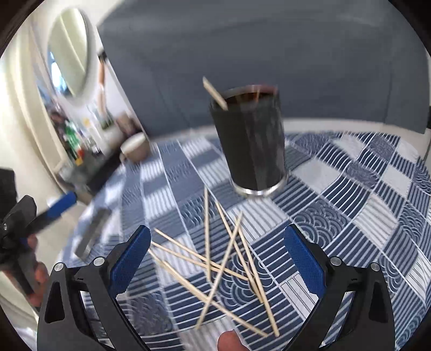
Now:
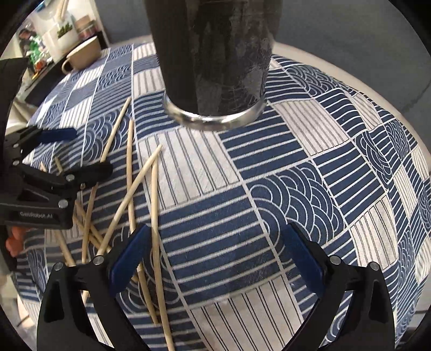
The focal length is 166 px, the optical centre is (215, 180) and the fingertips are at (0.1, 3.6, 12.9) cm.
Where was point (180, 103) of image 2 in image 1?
[246, 186]
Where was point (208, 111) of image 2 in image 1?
[262, 188]
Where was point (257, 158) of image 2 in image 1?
[293, 204]
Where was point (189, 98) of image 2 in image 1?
[251, 182]
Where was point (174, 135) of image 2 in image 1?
[247, 205]
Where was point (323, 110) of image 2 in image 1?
[322, 162]
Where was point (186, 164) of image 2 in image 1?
[259, 217]
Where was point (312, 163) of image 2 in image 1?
[321, 197]
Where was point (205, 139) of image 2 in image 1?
[264, 203]
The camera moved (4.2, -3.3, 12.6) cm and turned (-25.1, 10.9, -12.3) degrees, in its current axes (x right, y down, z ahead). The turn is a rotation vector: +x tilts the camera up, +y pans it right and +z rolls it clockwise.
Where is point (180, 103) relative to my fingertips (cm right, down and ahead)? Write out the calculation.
Match in image 1: (246, 186)
Lens distortion: too large to triangulate
Estimated depth ≈ 13.8 cm
Right of the camera ≈ -3.2 cm
Down from the camera ≈ -6.9 cm
Offset = (right, down, depth) - fingertips = (-3.2, -6.9, 13.8) - (0.1, 3.6, 12.9) = (-3.3, -10.5, 0.9) cm
Between the fingers? no
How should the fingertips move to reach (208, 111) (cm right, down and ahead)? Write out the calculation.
Match in image 1: (262, 188)
Lens distortion: too large to triangulate
Estimated depth ≈ 13.5 cm
Right of the camera ≈ -0.6 cm
Down from the camera ≈ -5.9 cm
Offset = (right, down, depth) - fingertips = (-0.6, -5.9, 13.5) - (0.1, 3.6, 12.9) = (-0.7, -9.5, 0.6) cm
Between the fingers? no
